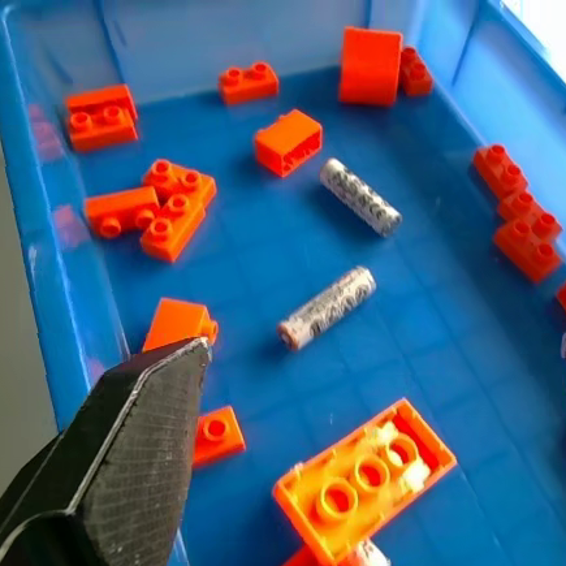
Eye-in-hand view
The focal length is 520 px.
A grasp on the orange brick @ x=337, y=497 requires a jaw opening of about 3.1 centimetres.
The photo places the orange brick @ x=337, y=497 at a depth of 16.9 centimetres.
